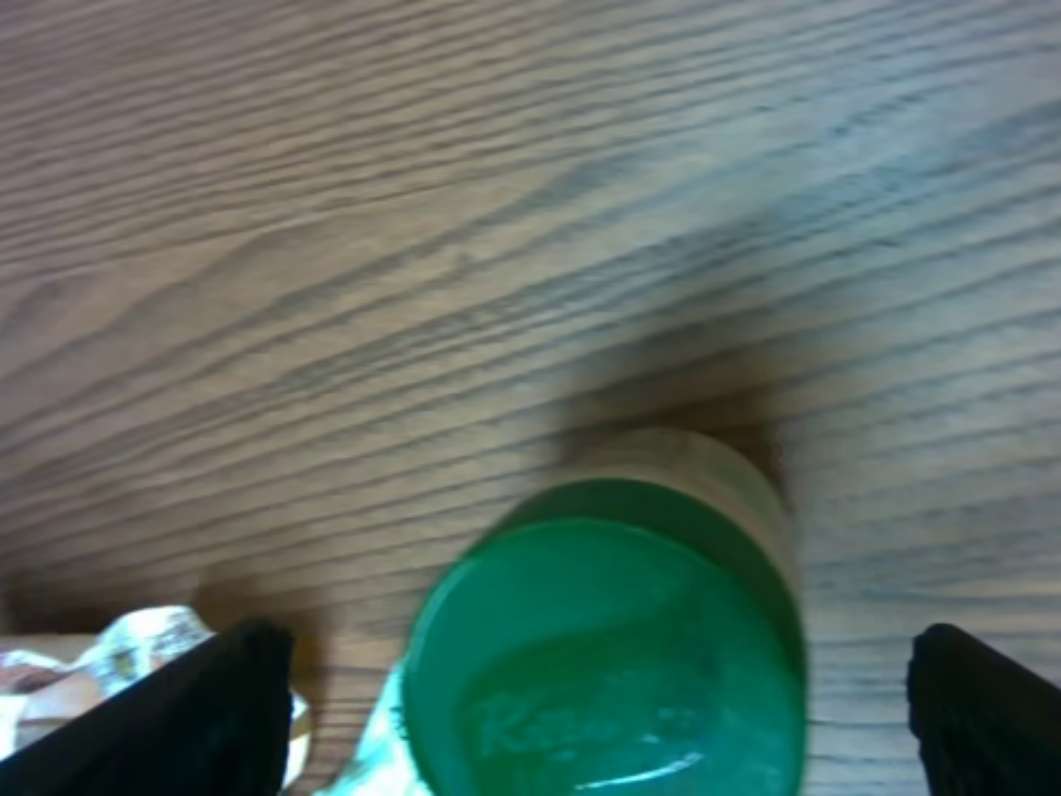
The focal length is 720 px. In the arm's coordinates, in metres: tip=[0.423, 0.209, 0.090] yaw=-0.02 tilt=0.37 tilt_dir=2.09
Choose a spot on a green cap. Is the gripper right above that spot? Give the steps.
Green cap: at (606, 651)
Where the gripper would land: (630, 623)
Error right in the picture ≈ -0.004 m
Error up in the picture ≈ -0.005 m
Picture right, in the arm's axes = (cos(yaw), sin(yaw)) = (cos(-0.02), sin(-0.02)) = (1.000, -0.020)
Picture up, in the arm's axes = (-sin(yaw), cos(yaw)) = (0.020, 1.000)
Move = error right · picture right + error up · picture up = -0.004 · (1.000, -0.020) + (-0.005) · (0.020, 1.000) = (-0.004, -0.005) m
Goal = tip + move = (0.423, 0.209) + (-0.004, -0.005) = (0.419, 0.204) m
Distance to move = √((-0.004)² + (-0.005)²) = 0.006 m
Lined up (within 0.02 m)? 0.006 < 0.02, so yes
